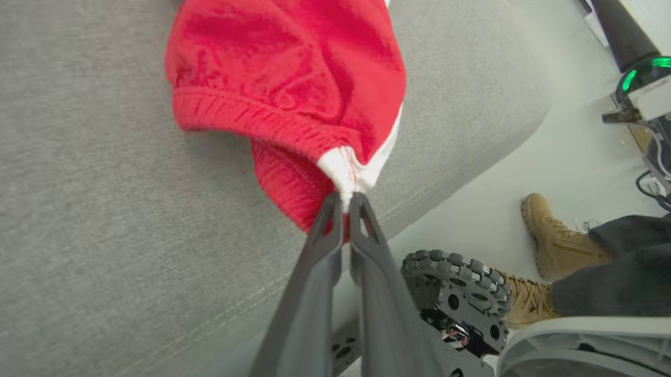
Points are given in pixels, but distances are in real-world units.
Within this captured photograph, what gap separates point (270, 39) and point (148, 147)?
0.087m

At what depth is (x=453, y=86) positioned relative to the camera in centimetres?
32.0

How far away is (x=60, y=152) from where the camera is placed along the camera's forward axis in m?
0.128

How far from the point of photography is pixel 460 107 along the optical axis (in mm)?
318

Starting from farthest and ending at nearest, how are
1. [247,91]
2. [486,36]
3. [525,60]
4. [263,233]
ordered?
[525,60], [486,36], [263,233], [247,91]

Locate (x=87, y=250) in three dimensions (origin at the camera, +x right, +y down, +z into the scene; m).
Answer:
(-0.114, 0.029, 0.127)

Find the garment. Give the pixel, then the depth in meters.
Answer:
(291, 73), 0.115 meters

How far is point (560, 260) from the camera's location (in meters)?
0.887

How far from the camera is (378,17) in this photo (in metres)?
0.138

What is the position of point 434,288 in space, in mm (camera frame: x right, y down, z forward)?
(175, 177, 500)

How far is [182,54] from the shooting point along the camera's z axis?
11.3 cm

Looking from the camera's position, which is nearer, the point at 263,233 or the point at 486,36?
the point at 263,233

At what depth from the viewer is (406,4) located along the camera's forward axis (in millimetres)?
322

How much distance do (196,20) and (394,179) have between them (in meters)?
0.175

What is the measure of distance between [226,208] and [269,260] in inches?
1.60

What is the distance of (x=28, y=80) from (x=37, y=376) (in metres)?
0.134

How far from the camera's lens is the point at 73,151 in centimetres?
13.0

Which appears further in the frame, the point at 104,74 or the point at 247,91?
the point at 104,74
